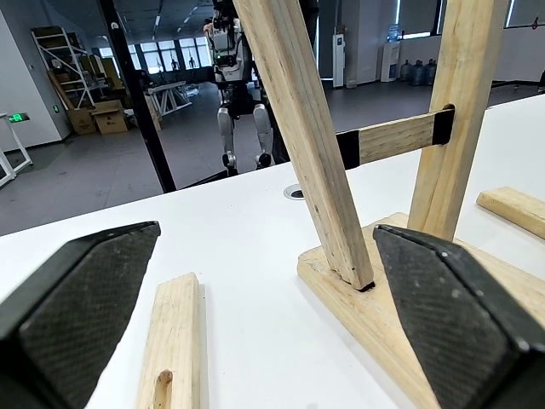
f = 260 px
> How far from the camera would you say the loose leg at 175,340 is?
About 190 millimeters
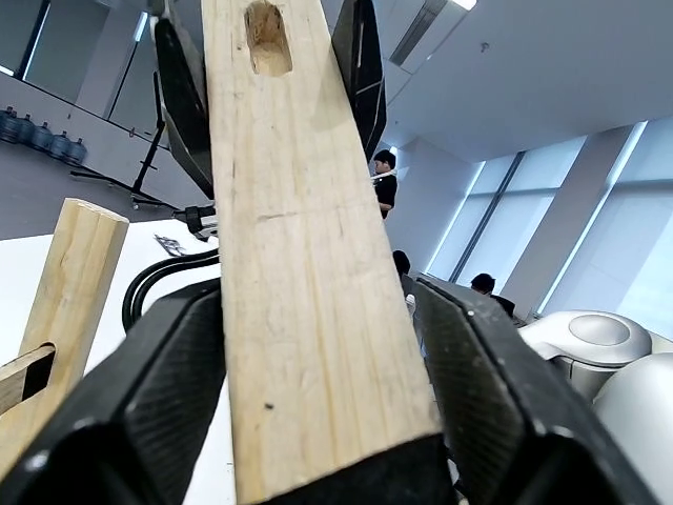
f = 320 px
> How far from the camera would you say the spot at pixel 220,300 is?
About 80 millimeters
